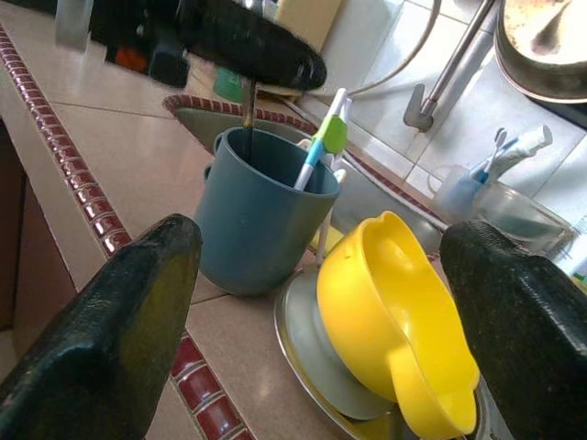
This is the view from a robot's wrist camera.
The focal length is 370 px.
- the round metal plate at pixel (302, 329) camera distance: 21.0 cm
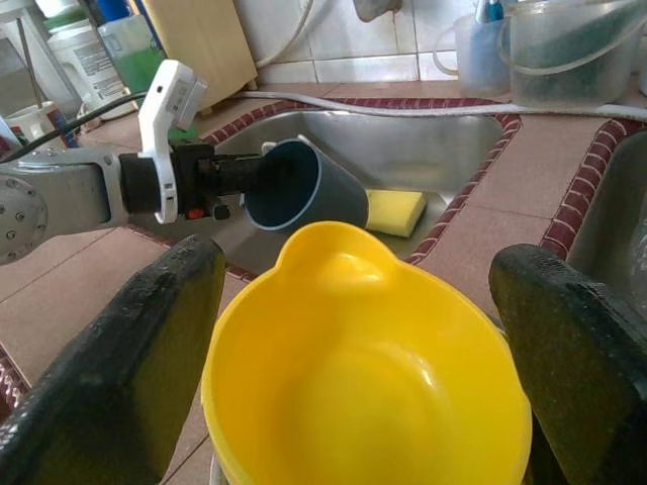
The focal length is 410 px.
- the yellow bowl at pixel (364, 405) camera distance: 16.9 cm
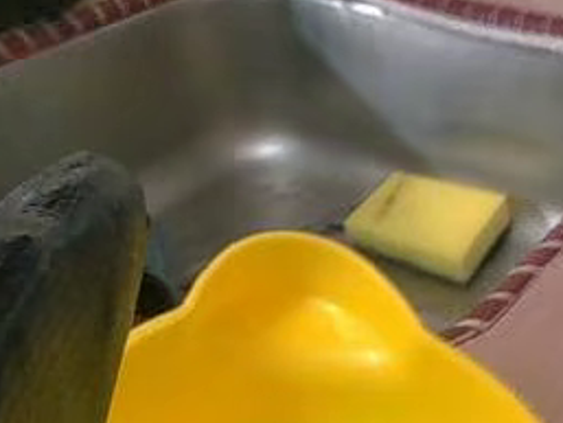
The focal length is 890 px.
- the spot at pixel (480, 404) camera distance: 18.9 cm
